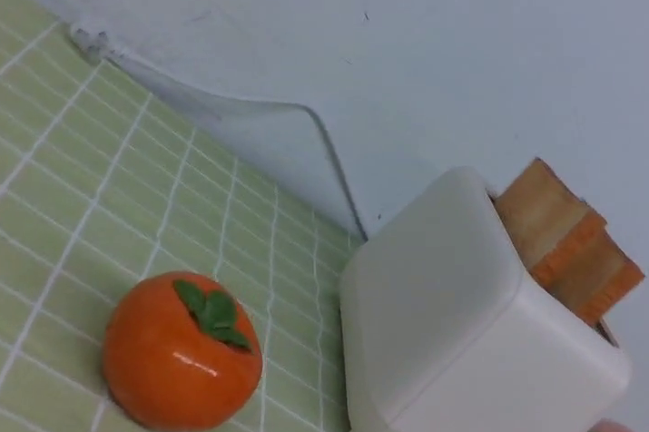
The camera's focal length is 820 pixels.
The width of the orange persimmon near <181, 346> is eight centimetres.
